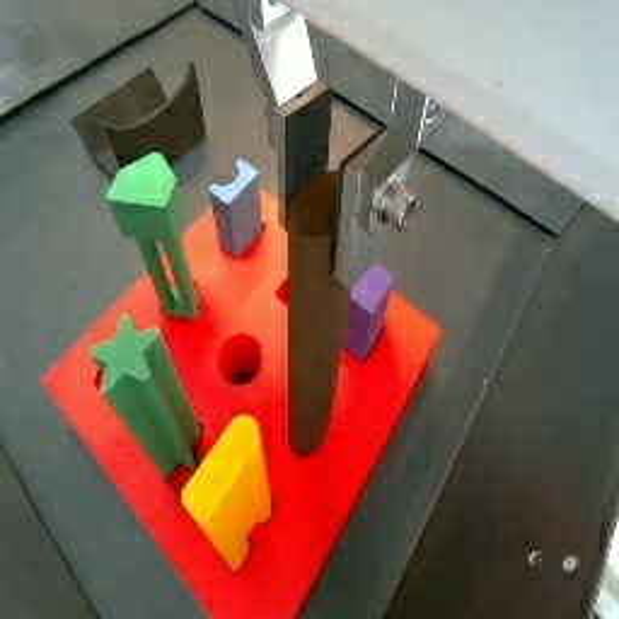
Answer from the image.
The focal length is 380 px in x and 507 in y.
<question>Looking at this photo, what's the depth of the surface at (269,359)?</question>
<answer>0.303 meters</answer>
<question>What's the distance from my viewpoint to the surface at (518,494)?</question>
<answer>0.223 meters</answer>
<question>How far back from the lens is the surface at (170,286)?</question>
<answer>0.329 meters</answer>
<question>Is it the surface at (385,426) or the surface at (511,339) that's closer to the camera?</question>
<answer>the surface at (385,426)</answer>
